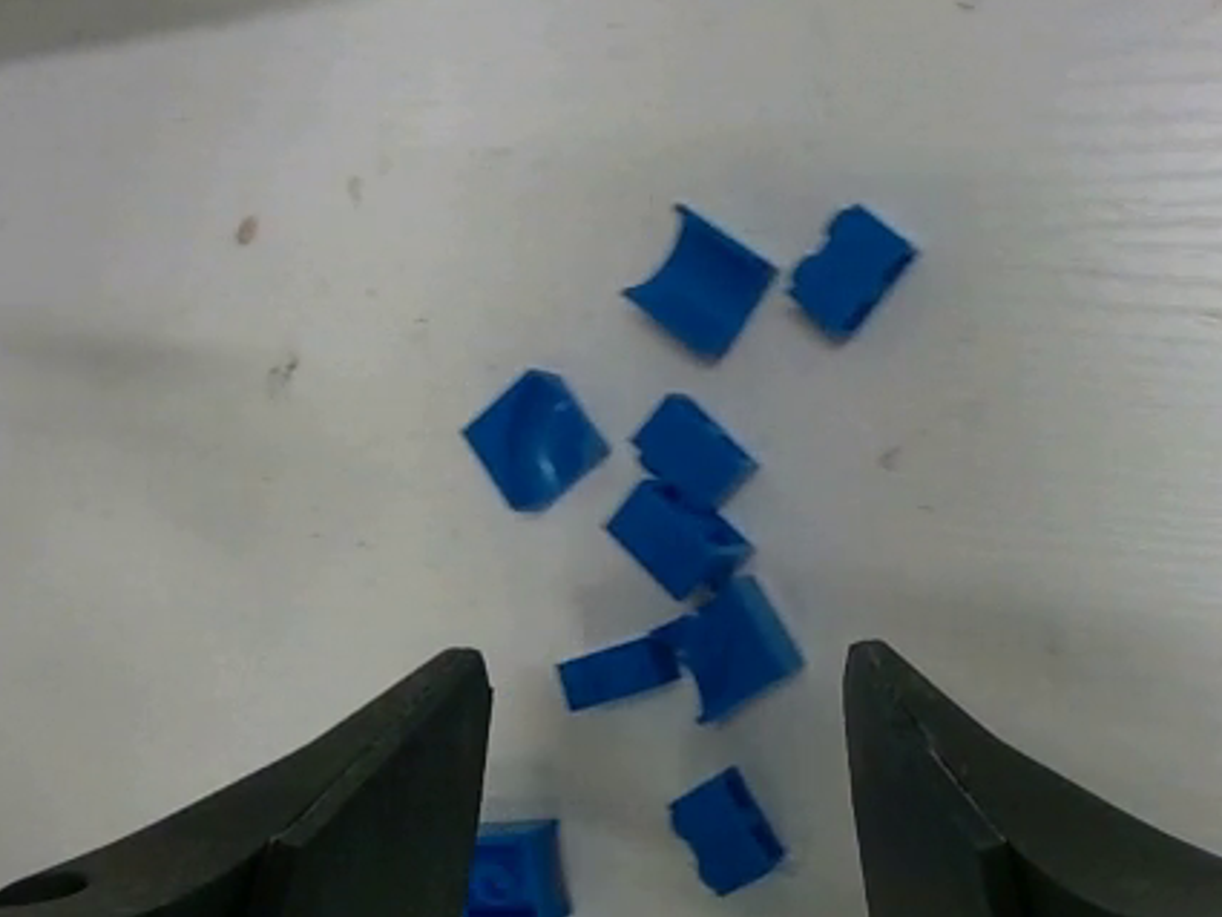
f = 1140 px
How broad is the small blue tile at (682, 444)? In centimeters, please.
That'd be about 1.1 cm.

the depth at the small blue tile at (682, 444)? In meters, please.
0.166 m from the camera.

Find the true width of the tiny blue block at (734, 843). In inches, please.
roughly 0.5 in

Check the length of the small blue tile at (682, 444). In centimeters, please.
It measures roughly 1.6 cm.

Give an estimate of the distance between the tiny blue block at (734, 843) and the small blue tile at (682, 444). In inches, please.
It's about 2.3 in.

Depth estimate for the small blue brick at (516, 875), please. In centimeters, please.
I'd estimate 17.9 cm.

